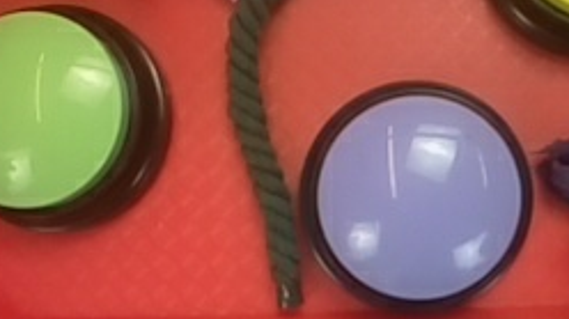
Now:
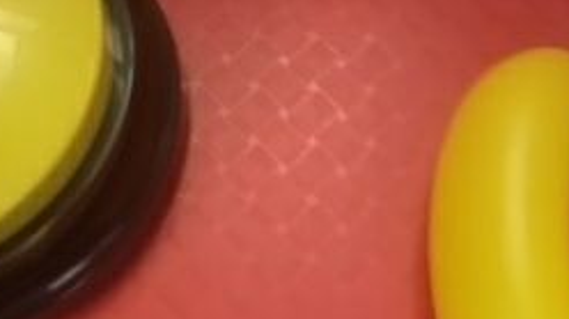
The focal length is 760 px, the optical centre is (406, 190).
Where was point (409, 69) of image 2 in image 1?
out of view
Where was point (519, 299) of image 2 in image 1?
out of view
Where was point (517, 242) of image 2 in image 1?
out of view
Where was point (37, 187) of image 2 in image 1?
out of view
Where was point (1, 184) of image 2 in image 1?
out of view
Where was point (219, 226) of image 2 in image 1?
out of view
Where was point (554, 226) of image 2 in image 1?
out of view
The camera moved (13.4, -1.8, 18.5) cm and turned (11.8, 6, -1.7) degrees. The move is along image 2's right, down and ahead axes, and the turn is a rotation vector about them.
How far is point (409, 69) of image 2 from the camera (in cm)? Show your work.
In image 1: out of view, so can't triangulate
Estimated depth: about 16.4 cm
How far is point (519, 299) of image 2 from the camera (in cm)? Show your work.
In image 1: out of view, so can't triangulate
Estimated depth: about 13.5 cm
